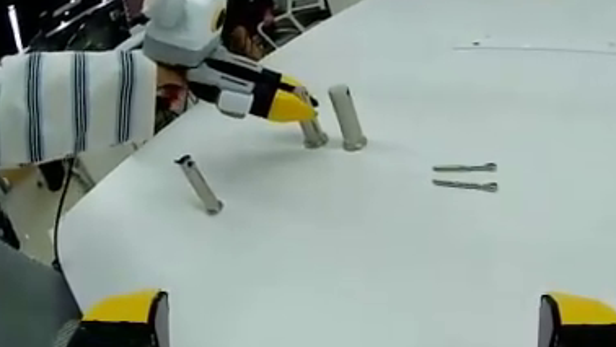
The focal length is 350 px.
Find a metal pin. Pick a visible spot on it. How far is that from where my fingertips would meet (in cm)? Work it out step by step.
Where the fingertips would meet: pixel (347, 304), depth ≈ 12.5 cm
Metal pin: pixel (341, 98), depth ≈ 31.6 cm
Forward = object depth − fingertip depth = 31.6 − 12.5 = 19.1 cm
Right of the fingertips ≈ 0.0 cm
Down from the fingertips ≈ -10.6 cm
Distance = √(forward² + right² + down²) = √(19.1² + 0.0² + (-10.6)²) = 21.8 cm
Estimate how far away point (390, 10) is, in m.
0.84
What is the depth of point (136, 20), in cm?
76.7
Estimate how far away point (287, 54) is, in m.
0.73
